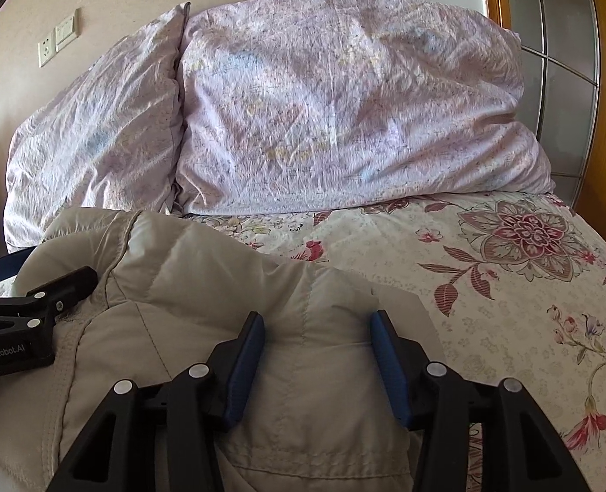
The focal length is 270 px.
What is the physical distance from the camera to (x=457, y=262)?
0.219 metres

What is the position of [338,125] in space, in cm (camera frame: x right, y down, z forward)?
(4.0, -14.1, 29.0)

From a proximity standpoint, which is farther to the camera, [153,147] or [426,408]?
[153,147]

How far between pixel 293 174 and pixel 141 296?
0.799 ft

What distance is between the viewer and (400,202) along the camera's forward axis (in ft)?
1.019

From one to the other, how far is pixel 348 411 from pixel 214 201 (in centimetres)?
32.2

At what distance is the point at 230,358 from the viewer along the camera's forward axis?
8.4 centimetres

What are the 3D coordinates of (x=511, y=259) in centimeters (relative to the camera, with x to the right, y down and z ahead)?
(20.8, 1.3, 21.0)

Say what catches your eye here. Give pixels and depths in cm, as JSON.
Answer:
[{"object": "bed", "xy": [515, 274], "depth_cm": 19.3}]

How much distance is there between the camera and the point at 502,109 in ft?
0.888

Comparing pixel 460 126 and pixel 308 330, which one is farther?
pixel 460 126

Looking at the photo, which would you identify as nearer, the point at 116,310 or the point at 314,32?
the point at 116,310

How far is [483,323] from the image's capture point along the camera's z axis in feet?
0.534

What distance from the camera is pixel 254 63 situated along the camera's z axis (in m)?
0.272

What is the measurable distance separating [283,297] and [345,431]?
0.066 m

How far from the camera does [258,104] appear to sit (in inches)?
11.73

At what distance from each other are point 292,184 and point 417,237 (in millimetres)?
160

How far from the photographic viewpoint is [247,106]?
11.76 inches
